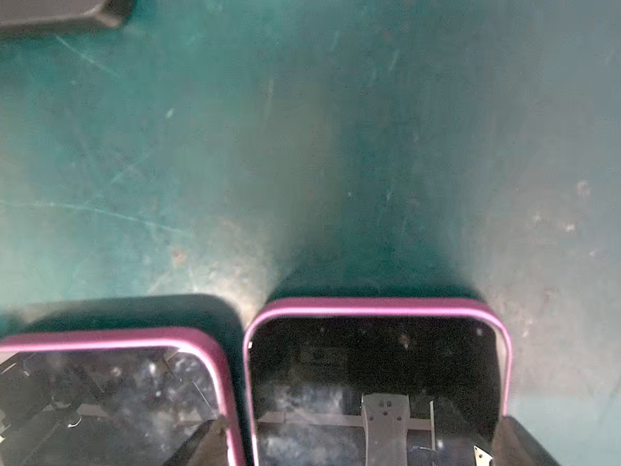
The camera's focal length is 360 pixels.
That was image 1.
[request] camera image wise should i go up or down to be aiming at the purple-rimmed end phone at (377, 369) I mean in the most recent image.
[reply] up
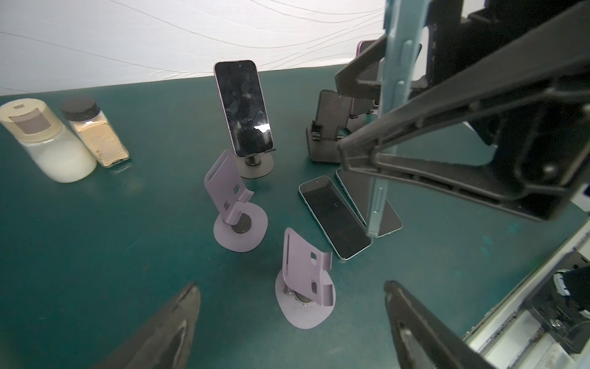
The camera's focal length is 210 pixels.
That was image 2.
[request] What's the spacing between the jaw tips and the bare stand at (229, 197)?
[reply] approx. 208mm
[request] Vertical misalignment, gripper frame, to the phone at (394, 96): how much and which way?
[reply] up: 78mm
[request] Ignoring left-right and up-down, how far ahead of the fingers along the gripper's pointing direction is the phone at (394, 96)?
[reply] approx. 20mm
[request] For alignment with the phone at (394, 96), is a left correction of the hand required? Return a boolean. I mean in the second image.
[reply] false
